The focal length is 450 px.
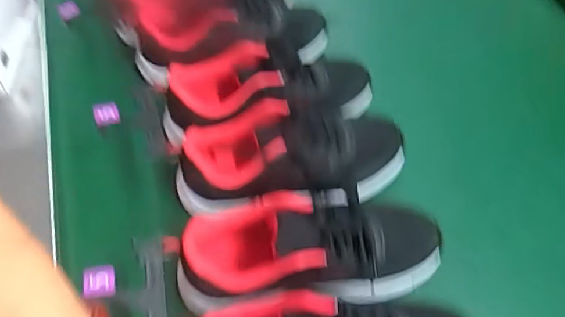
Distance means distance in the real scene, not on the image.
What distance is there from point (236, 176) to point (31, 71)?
33.4cm

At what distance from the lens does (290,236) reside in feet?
1.345

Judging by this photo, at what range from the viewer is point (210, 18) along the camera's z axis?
1.818 ft

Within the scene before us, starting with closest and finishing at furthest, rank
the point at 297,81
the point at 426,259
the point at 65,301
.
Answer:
the point at 65,301 → the point at 426,259 → the point at 297,81

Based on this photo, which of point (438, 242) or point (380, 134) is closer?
point (438, 242)

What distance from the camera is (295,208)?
1.349ft

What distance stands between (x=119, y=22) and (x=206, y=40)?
0.370 feet

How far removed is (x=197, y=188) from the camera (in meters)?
0.477

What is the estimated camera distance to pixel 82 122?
577mm

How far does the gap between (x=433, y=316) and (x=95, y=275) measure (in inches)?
11.64

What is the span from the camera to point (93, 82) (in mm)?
588

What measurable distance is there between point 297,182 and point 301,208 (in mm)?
49

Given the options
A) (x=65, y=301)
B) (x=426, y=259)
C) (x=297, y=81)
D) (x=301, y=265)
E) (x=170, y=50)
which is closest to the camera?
(x=65, y=301)

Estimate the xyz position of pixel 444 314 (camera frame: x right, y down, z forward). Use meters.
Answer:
(0.147, 0.143, 0.414)

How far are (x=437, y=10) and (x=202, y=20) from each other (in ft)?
1.798

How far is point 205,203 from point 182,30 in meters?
0.222

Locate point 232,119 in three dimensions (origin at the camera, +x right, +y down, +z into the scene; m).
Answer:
(-0.054, -0.042, 0.492)

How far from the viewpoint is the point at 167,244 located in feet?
1.289

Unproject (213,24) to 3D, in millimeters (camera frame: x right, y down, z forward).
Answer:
(-84, -163, 552)

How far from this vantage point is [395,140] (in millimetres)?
524

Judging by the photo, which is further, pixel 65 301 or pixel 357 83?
pixel 357 83

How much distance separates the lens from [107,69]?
587 mm

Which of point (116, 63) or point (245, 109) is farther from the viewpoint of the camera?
point (116, 63)
